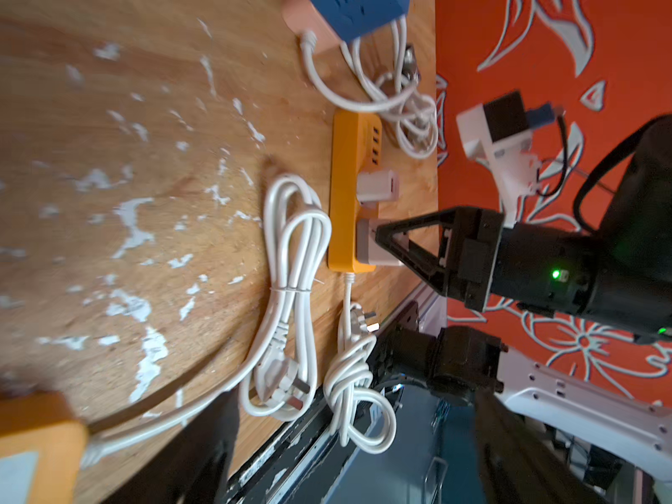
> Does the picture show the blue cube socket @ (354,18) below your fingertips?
No.
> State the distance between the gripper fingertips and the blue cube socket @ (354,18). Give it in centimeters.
~25.3 cm.
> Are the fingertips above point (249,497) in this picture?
Yes.
